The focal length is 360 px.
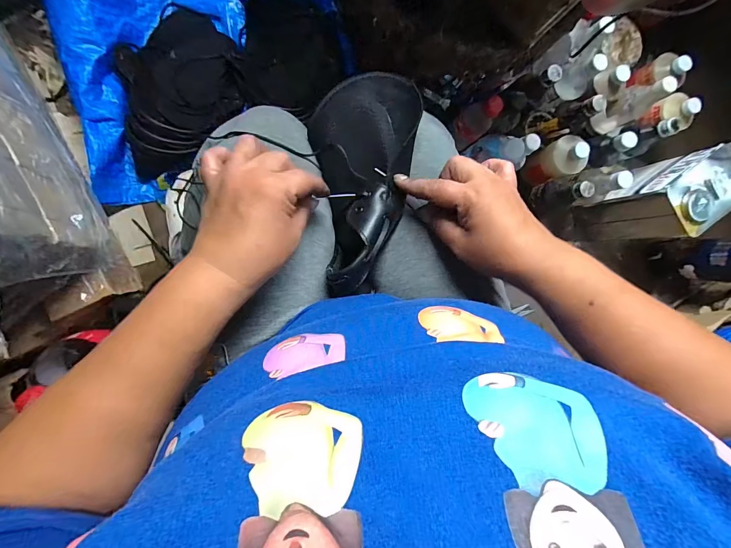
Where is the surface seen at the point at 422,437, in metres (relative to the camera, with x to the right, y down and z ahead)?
(0.024, 0.068, 0.149)

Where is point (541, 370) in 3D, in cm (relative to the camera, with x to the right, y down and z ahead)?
(8.4, 4.6, 17.1)

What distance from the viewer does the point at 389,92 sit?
13.28 inches

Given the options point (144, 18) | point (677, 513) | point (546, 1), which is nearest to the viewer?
point (677, 513)

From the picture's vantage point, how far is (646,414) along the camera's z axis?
15.2 cm

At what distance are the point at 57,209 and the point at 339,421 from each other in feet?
1.534

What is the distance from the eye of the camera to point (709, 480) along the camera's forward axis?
0.132 m

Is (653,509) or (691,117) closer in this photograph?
(653,509)

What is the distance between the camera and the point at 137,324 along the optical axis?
0.236 m

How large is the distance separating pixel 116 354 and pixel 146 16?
715 millimetres

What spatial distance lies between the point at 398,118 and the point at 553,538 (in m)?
0.319

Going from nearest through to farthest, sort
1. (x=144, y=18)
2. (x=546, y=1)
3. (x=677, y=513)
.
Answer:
(x=677, y=513) < (x=546, y=1) < (x=144, y=18)

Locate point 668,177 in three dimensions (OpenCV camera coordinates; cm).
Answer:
(54.2, -17.2, 64.2)

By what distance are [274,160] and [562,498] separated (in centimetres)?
27.0

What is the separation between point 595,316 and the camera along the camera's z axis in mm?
263

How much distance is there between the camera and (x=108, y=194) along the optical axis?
64.3 centimetres

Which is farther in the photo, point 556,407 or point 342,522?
point 556,407

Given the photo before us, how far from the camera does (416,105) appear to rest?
0.335 meters

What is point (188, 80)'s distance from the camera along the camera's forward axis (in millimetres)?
666

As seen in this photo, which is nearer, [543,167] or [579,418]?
[579,418]

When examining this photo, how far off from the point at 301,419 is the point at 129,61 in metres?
0.754

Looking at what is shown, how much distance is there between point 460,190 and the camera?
0.293m

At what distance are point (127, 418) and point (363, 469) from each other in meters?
0.188
